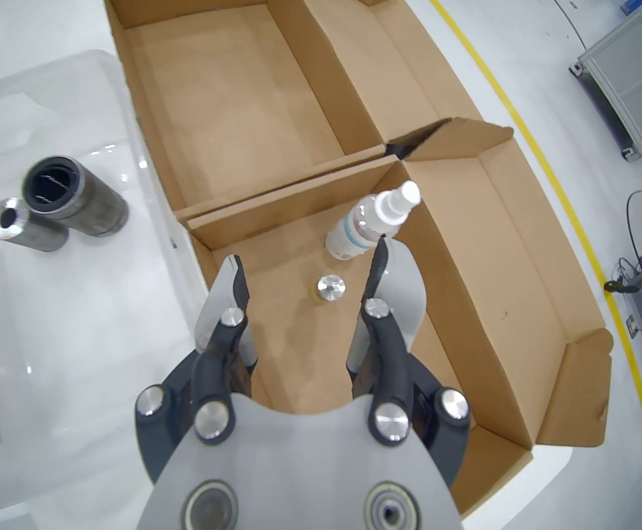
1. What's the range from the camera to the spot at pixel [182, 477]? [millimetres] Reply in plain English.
Seen from the camera, the spot at pixel [182, 477] lies at a depth of 48mm.
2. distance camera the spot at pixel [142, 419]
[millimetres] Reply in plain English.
The camera is separated from the spot at pixel [142, 419] by 64mm.
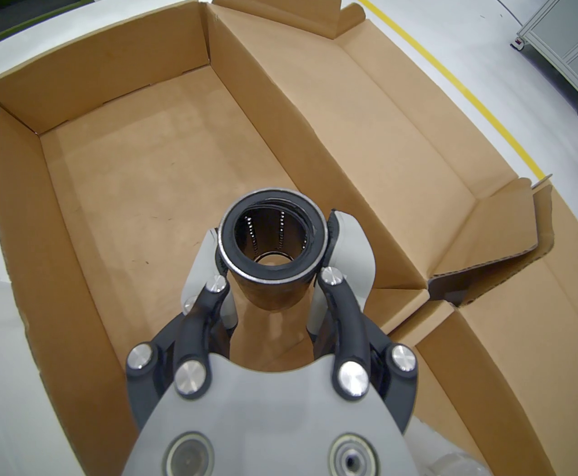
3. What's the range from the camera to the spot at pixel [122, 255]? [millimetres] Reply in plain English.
Seen from the camera, the spot at pixel [122, 255] lies at a depth of 179mm.
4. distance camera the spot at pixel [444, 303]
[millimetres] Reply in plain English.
The camera is separated from the spot at pixel [444, 303] by 133mm.
